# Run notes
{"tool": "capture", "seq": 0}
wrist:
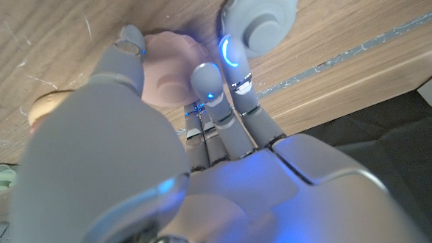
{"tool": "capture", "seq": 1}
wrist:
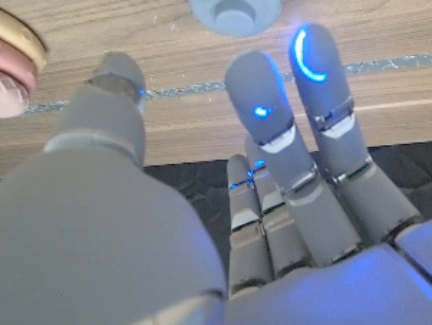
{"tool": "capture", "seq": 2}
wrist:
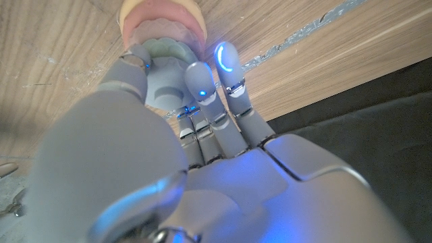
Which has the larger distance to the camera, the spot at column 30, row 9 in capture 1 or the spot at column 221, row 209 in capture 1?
spot at column 221, row 209 in capture 1
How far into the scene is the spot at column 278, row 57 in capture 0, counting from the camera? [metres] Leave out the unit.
0.186
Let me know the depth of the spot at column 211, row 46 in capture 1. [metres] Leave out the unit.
0.288
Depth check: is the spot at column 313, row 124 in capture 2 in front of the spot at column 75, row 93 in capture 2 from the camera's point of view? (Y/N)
N.
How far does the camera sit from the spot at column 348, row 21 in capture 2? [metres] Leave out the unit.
0.209
